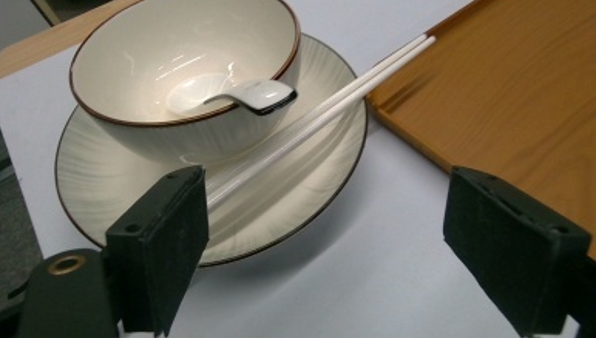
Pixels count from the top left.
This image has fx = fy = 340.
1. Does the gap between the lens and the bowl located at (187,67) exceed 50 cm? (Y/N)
N
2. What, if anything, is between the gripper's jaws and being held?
The gripper isn't holding anything; its jaws are open and empty.
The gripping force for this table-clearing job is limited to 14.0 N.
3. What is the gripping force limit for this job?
14.0 N
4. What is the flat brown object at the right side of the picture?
A wooden tray
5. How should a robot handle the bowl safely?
Grip it gently by the rim and keep it level, since it could chip or break if dropped.
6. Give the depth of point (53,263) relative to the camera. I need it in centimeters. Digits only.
6.0
